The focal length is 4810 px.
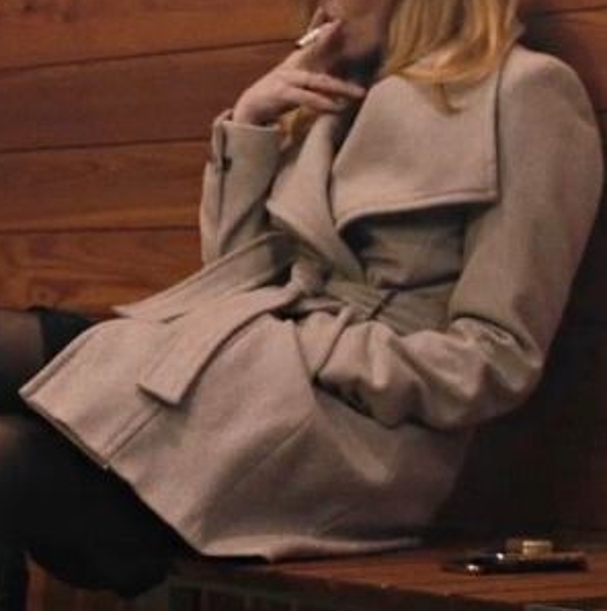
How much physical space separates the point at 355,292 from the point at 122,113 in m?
1.07

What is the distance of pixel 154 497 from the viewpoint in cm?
452

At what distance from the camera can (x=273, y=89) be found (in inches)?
196

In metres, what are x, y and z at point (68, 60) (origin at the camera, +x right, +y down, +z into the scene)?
(-0.29, -0.30, 5.93)

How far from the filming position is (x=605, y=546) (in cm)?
467

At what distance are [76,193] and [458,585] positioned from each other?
1.87 m

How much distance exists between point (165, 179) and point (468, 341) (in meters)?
1.14

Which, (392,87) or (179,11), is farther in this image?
(179,11)

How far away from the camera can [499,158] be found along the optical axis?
4618 mm

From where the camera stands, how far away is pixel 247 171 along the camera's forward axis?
501 cm

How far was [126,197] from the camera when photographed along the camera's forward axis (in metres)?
5.77

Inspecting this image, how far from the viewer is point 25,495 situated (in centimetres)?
450

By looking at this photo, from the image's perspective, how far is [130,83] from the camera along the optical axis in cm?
576

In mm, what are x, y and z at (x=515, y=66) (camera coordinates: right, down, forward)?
(206, -231, 4668)

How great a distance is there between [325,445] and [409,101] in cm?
37

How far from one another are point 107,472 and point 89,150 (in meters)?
1.34

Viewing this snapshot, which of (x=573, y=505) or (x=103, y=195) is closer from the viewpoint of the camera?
(x=573, y=505)

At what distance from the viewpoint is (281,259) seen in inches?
197

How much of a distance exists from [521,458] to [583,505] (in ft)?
0.41

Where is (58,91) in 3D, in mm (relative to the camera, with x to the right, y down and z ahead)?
(-304, -266, 5961)

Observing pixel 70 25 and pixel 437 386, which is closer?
pixel 437 386
